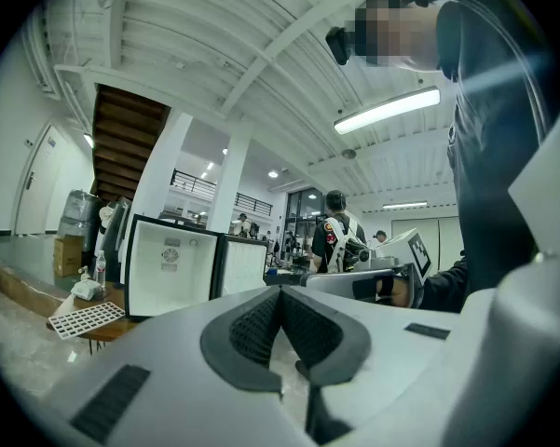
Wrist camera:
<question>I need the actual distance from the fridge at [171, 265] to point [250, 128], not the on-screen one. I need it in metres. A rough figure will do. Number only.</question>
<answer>2.0</answer>
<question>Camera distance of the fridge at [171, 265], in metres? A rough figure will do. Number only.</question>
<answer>0.7</answer>
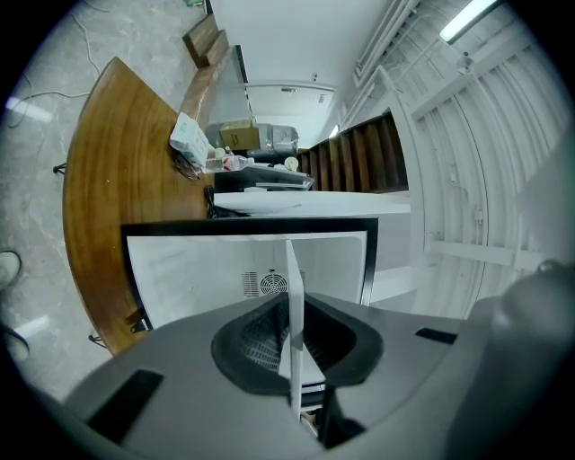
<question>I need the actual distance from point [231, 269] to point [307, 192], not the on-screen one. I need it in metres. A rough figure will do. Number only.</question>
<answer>1.1</answer>
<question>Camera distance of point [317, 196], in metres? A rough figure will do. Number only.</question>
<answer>1.3</answer>
